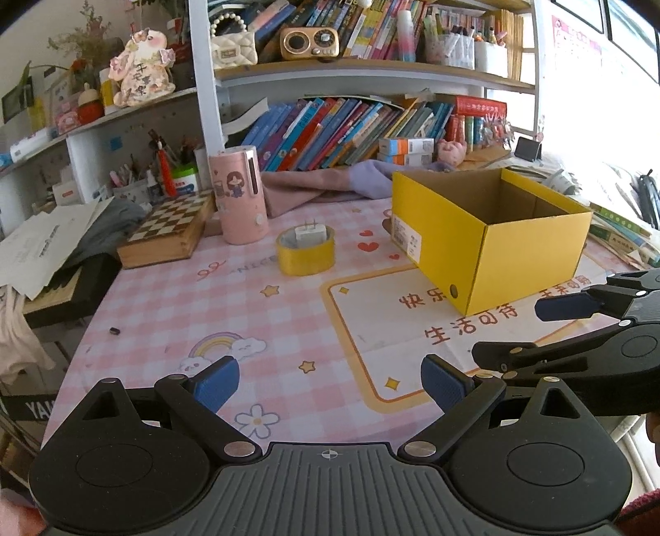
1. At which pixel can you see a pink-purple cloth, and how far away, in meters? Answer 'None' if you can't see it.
<318, 186>, 0.64m
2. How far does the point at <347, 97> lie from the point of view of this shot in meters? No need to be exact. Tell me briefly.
That's 0.68m.
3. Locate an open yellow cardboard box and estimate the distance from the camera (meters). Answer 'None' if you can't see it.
<446, 239>, 0.35m
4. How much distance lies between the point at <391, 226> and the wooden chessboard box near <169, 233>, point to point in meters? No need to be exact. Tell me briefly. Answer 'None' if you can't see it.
Straight line: 0.40m.
